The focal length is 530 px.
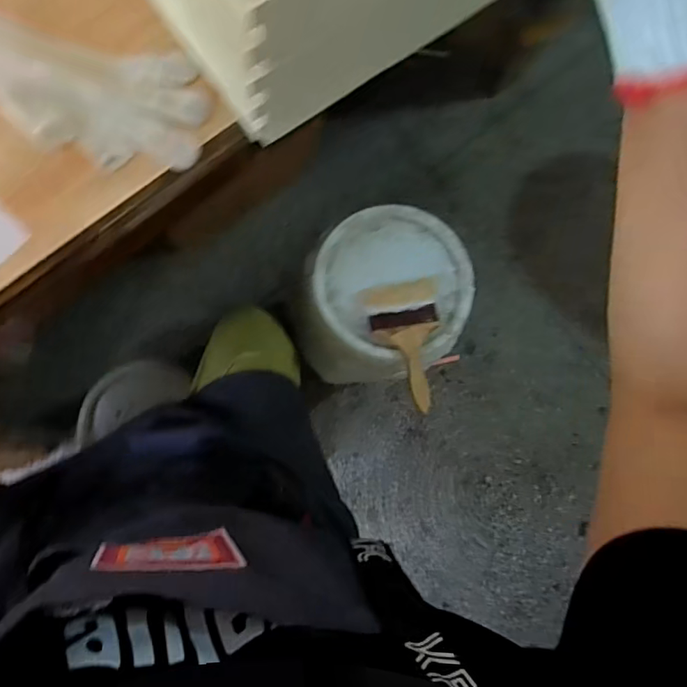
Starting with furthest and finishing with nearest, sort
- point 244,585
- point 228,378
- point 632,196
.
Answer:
1. point 228,378
2. point 632,196
3. point 244,585

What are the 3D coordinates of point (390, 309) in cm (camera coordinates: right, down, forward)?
(6.9, -5.0, 80.3)

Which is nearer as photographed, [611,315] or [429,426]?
[611,315]

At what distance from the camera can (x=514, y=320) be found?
4.310ft

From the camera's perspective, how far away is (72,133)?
0.42 m

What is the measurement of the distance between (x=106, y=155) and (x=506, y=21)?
1137mm

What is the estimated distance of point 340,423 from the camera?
1238 millimetres

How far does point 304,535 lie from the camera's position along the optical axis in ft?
1.08

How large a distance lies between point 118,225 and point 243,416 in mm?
264

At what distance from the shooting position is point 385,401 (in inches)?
50.05

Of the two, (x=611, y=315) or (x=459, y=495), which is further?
(x=459, y=495)

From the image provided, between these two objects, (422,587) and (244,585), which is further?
(422,587)

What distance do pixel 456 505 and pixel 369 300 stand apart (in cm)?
65.0

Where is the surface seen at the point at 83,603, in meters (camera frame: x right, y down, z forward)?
(-0.110, 0.110, 0.211)

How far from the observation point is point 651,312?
0.31 meters

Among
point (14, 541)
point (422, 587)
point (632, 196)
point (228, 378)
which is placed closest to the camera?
point (632, 196)

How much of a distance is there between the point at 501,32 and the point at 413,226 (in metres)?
0.70

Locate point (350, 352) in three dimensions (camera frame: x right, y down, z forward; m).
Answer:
(0.009, 0.014, 0.783)

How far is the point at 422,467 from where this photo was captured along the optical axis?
1.26m

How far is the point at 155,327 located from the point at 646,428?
110.6cm

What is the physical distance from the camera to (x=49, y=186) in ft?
1.38

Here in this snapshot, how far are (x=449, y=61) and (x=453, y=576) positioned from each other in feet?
4.04

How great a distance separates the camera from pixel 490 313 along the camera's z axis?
1302 mm
